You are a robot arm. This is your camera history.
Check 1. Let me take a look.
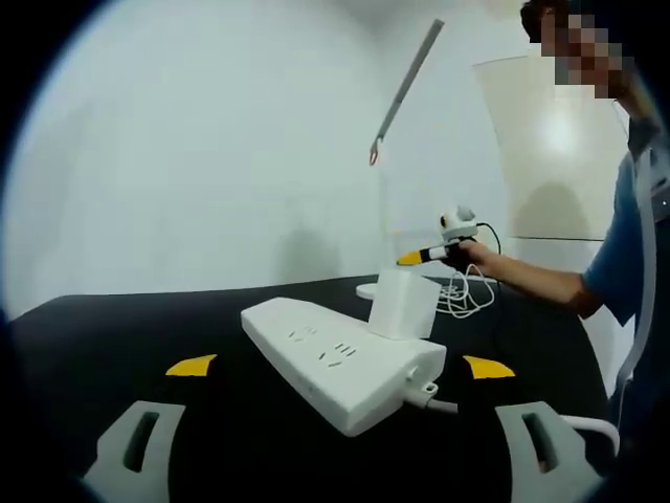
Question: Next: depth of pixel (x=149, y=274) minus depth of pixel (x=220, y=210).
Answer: -11.7 cm

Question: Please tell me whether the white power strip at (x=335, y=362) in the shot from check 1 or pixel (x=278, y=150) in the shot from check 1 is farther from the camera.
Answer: pixel (x=278, y=150) in the shot from check 1

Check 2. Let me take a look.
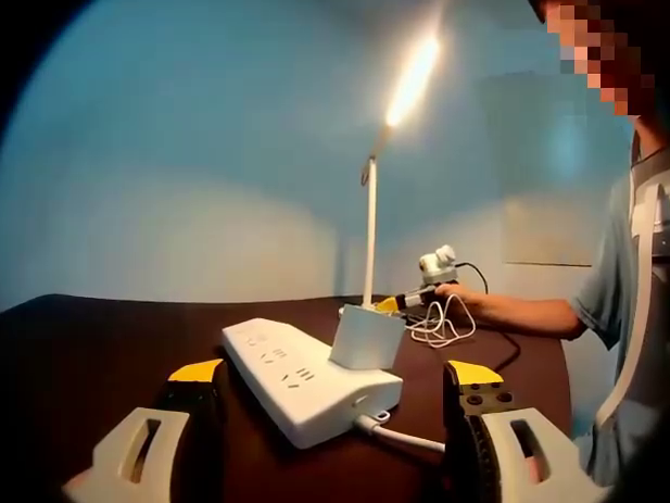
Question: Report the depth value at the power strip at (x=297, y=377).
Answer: 15.6 cm

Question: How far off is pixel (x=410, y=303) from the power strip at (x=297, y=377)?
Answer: 32.9 cm

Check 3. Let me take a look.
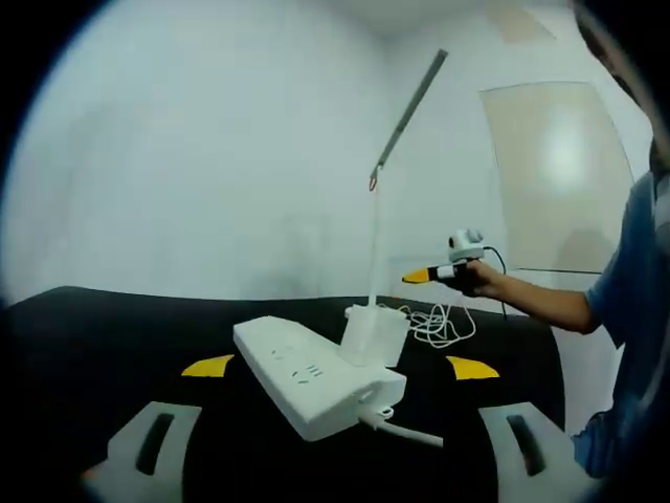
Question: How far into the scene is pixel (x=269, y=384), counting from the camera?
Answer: 15.5 cm

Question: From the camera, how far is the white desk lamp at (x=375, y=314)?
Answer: 18.5 cm

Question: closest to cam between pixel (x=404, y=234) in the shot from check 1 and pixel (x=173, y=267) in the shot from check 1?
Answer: pixel (x=173, y=267) in the shot from check 1

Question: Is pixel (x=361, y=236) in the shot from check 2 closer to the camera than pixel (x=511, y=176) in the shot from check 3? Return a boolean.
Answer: false

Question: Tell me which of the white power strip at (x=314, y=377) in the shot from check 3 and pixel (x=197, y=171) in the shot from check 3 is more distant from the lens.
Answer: pixel (x=197, y=171) in the shot from check 3

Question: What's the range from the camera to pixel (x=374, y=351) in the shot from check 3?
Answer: 18.5 cm

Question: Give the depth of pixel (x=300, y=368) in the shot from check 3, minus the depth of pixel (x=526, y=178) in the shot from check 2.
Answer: -35.5 cm

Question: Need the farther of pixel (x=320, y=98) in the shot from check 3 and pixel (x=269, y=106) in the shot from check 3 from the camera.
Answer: pixel (x=320, y=98) in the shot from check 3

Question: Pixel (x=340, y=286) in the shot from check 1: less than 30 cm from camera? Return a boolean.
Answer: false

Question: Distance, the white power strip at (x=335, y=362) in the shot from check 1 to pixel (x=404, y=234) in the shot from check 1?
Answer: 82.8 cm

